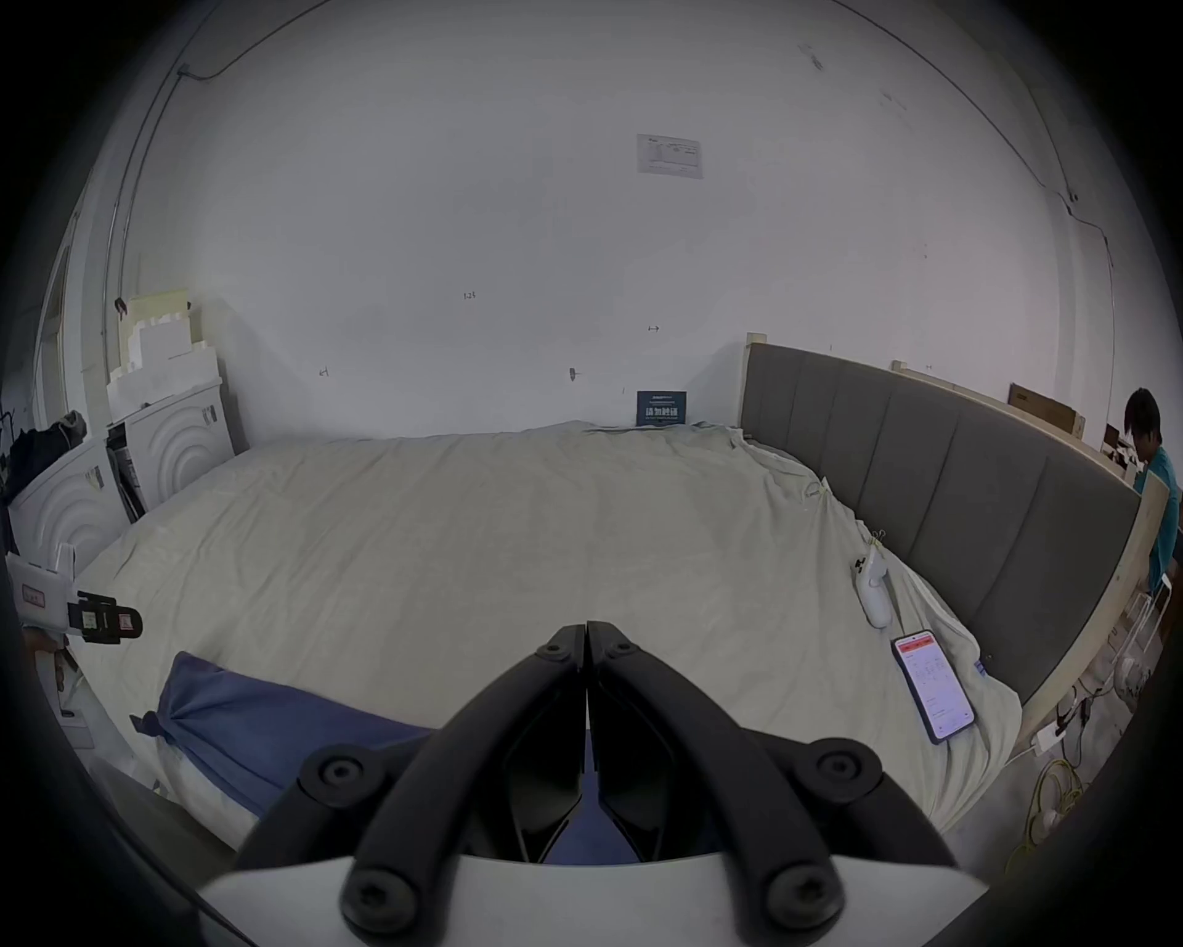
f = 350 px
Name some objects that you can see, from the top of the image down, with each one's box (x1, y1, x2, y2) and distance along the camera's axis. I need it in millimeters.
1. dark blue sign: [636, 392, 686, 427]; 1203 mm
2. white handheld device: [853, 538, 893, 629]; 393 mm

